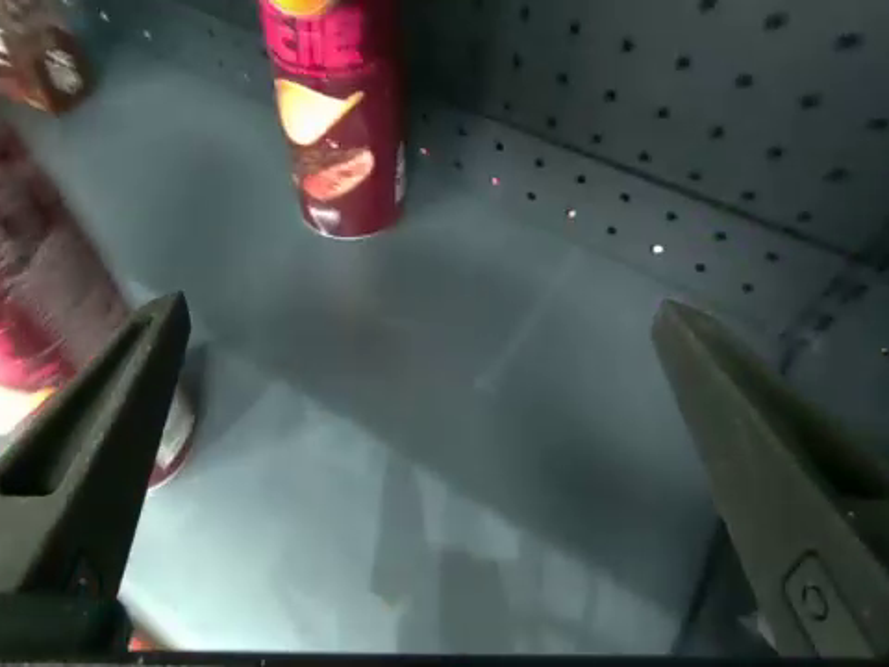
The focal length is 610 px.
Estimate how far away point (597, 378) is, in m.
0.31
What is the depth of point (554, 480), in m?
0.28
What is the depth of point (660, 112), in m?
0.27
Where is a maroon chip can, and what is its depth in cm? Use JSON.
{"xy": [330, 36], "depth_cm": 24.5}
